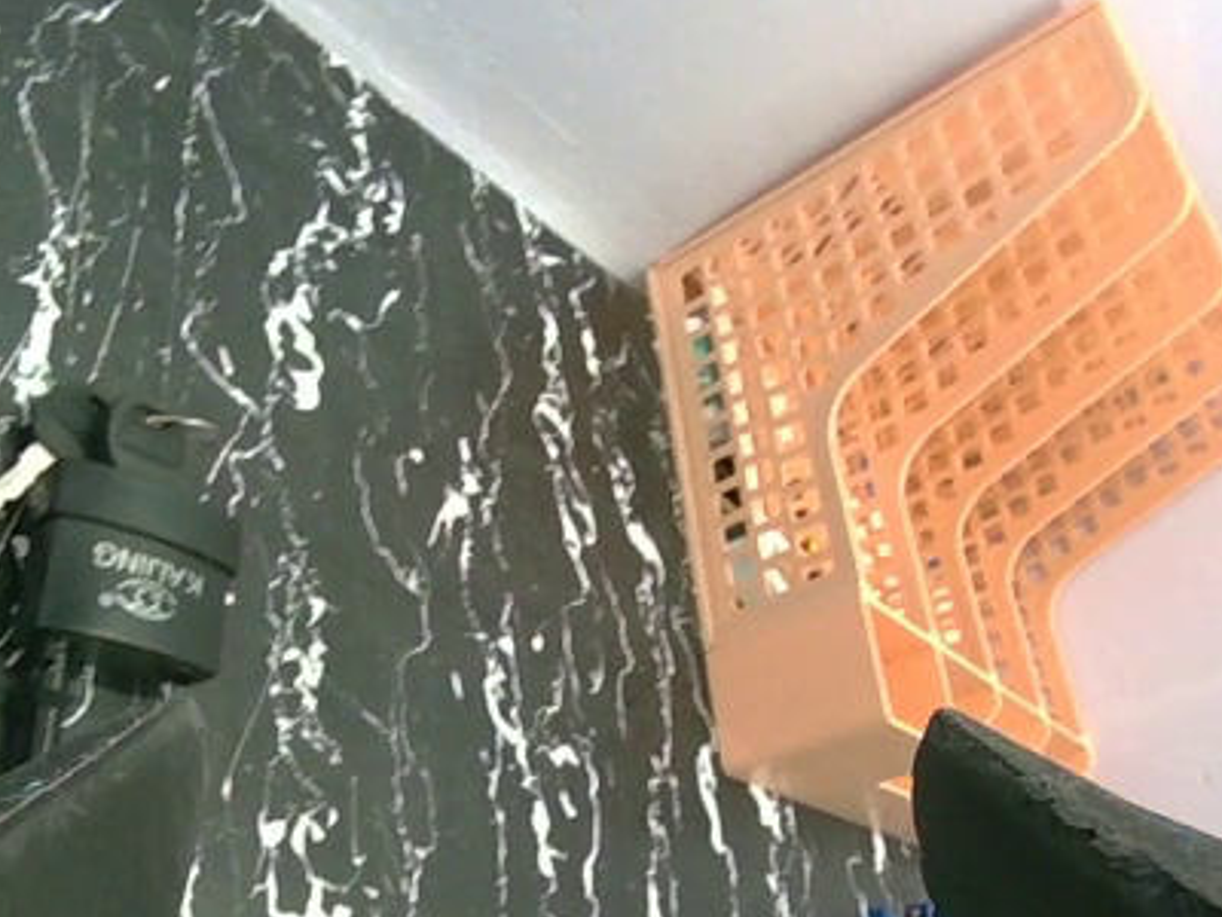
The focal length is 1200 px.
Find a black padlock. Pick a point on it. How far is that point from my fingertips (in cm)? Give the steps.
Where the fingertips would meet: at (549, 741), depth ≈ 14.9 cm
Black padlock: at (129, 573), depth ≈ 31.2 cm
Forward = object depth - fingertip depth = 31.2 - 14.9 = 16.3 cm
Right of the fingertips ≈ -11.1 cm
Down from the fingertips ≈ -2.3 cm
Total distance = √(forward² + right² + down²) = √(16.3² + (-11.1)² + (-2.3)²) = 19.9 cm
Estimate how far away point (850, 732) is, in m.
0.54
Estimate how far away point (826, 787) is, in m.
0.60
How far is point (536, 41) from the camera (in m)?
0.56
